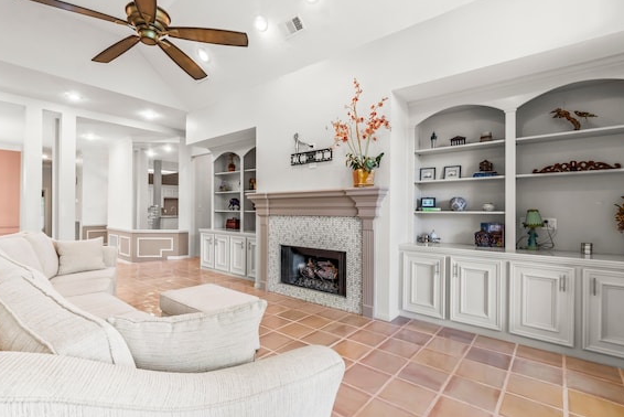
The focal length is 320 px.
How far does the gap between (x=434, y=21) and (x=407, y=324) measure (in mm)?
3037

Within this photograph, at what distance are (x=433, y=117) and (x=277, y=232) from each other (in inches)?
99.3

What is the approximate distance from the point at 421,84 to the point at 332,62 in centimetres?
118

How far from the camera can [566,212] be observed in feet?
10.4

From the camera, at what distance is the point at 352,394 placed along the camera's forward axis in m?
2.08

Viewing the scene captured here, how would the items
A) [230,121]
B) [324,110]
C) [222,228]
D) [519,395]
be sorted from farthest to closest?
[222,228] → [230,121] → [324,110] → [519,395]

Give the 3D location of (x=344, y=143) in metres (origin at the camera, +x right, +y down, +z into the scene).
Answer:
(0.38, -0.76, 3.74)

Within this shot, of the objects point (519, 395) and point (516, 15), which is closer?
point (519, 395)

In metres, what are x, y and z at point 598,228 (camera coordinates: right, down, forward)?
(2.67, 0.19, 3.03)

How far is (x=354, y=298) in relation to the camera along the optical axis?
3.69m

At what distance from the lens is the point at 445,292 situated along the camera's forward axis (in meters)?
3.30

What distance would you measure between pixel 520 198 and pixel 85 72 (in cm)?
586

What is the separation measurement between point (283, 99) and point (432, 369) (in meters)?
3.55

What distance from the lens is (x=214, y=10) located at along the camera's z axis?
3.90 meters

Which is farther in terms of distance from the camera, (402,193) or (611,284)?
(402,193)

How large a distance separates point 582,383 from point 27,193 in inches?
281

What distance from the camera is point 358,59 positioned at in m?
3.62

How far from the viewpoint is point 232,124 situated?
199 inches

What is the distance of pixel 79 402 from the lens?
20.5 inches

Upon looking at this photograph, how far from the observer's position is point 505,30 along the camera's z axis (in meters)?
2.76

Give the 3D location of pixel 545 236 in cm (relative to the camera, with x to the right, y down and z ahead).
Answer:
(237, 29, 329)

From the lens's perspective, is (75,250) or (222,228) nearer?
(75,250)

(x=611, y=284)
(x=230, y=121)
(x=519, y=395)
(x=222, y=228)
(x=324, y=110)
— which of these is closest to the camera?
(x=519, y=395)
